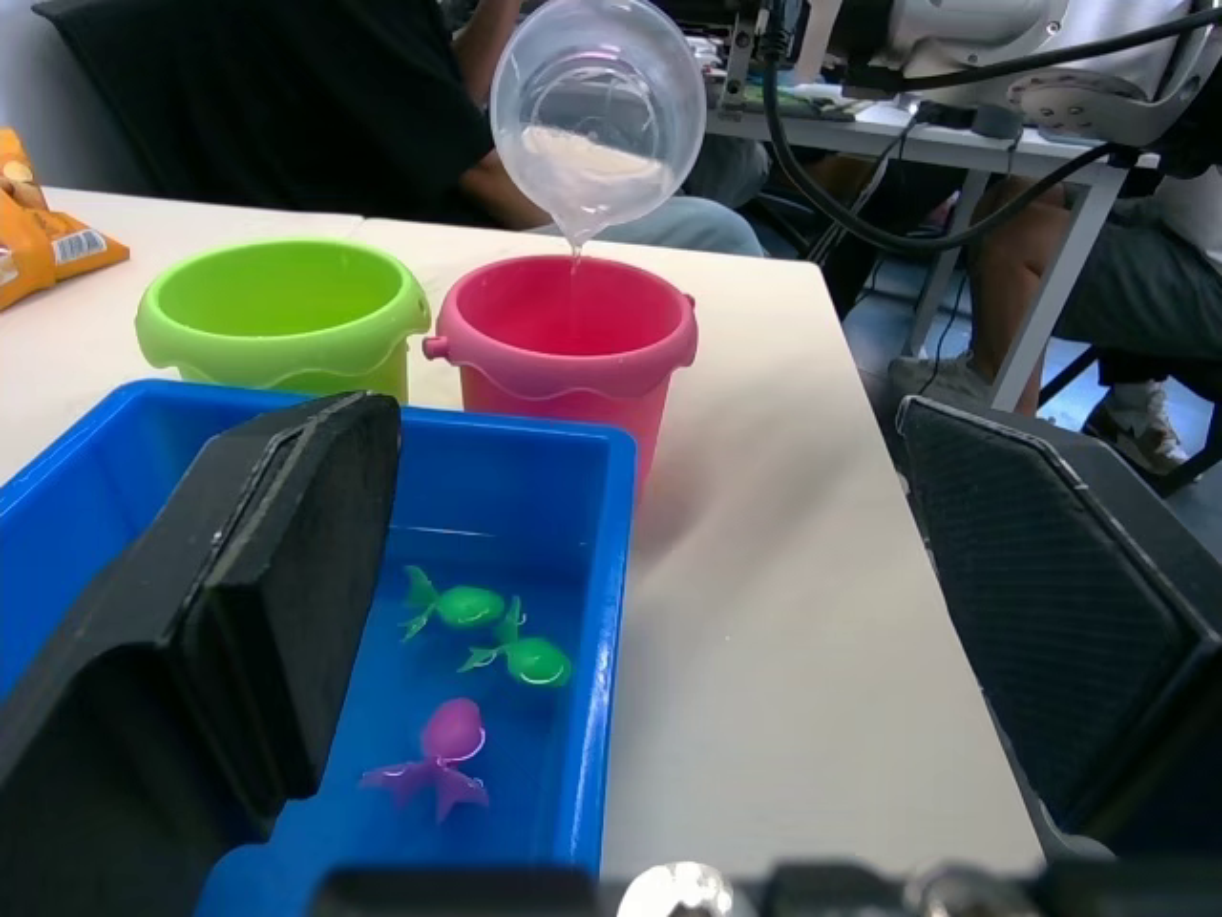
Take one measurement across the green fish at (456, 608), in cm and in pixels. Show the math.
True span: about 3.8 cm
Endpoints: (407, 603), (502, 613)
Apparent span = sqrt((502 - 407)^2 + (613 - 603)^2) = 96 px
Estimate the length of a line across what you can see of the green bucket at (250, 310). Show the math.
True span: about 11.7 cm
Endpoints: (141, 301), (429, 326)
Apparent span = sqrt((429 - 141)^2 + (326 - 301)^2) = 289 px
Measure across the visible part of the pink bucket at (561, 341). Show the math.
True span: about 10.9 cm
Endpoints: (447, 294), (667, 386)
Apparent span = sqrt((667 - 447)^2 + (386 - 294)^2) = 238 px
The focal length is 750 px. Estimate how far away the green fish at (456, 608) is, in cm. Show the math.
Depth = focal length * true span / apparent span = 750 * 3.8 / 96 = 29.7 cm
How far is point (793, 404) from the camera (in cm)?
46.9
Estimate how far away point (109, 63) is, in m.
0.838
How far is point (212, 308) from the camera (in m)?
0.351
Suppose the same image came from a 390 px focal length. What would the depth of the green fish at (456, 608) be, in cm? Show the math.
Depth = focal length * true span / apparent span = 390 * 3.8 / 96 = 15.4 cm
